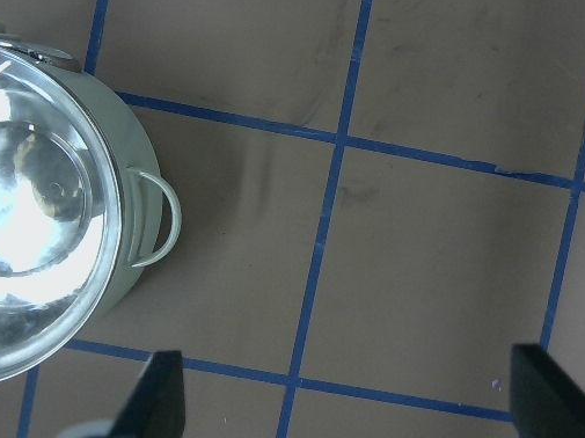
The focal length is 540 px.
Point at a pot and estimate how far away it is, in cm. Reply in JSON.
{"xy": [49, 189], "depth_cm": 45.2}
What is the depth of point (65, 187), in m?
0.456
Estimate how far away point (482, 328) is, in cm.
52.6
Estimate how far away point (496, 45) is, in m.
0.517
